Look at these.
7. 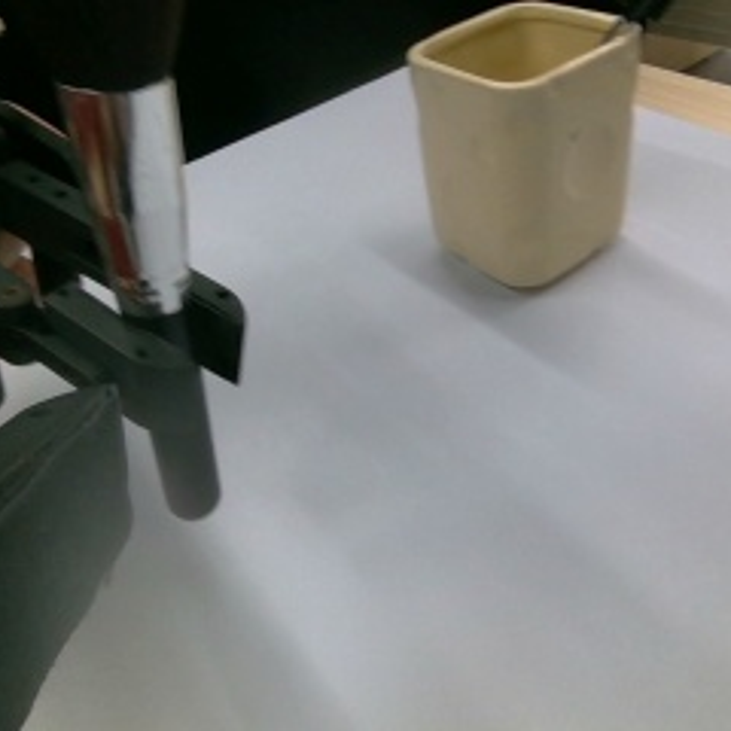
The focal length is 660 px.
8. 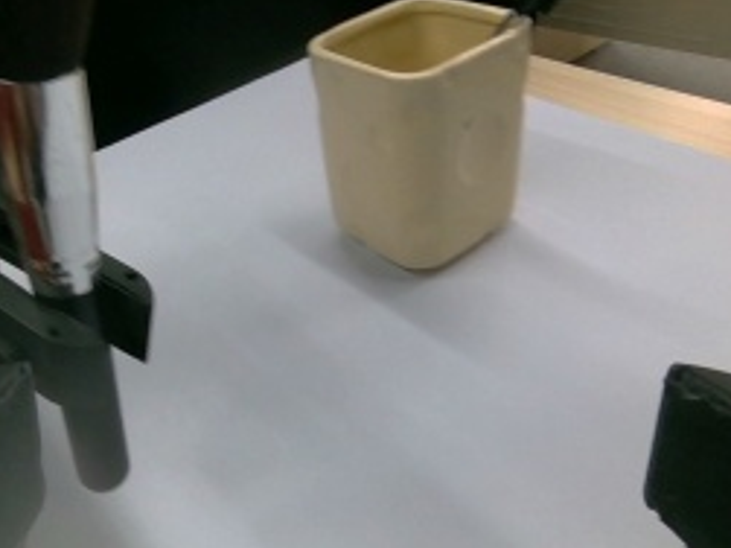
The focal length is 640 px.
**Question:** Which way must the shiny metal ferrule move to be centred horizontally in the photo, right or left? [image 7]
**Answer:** right

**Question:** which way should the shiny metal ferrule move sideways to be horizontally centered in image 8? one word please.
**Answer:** right

